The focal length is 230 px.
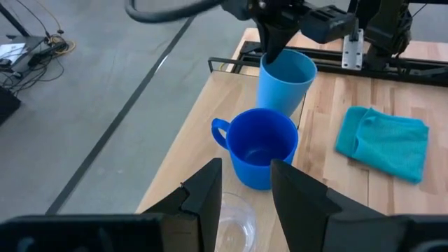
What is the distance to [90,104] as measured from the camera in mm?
1977

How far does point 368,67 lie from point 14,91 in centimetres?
298.0

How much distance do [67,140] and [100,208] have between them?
28.90 inches

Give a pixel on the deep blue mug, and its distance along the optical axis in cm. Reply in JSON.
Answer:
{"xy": [262, 146], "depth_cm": 34.1}

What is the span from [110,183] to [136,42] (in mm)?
1649

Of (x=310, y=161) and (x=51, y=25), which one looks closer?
(x=310, y=161)

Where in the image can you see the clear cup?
[235, 223]

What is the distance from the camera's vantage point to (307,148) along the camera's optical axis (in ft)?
1.696

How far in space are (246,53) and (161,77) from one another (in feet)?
4.932

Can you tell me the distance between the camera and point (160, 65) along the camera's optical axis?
85.46 inches

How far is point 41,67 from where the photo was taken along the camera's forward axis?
242.8 cm

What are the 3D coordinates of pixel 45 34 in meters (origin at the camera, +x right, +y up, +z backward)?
(-2.171, 1.124, -2.689)

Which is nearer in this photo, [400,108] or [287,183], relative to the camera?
[287,183]

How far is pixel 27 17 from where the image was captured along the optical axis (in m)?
3.007

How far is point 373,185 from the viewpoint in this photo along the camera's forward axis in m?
0.451

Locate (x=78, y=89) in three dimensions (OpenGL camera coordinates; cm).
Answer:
(-139.5, 37.0, -212.8)

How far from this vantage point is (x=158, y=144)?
161.3 centimetres

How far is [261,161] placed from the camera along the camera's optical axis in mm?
339

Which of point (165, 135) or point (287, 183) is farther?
point (165, 135)
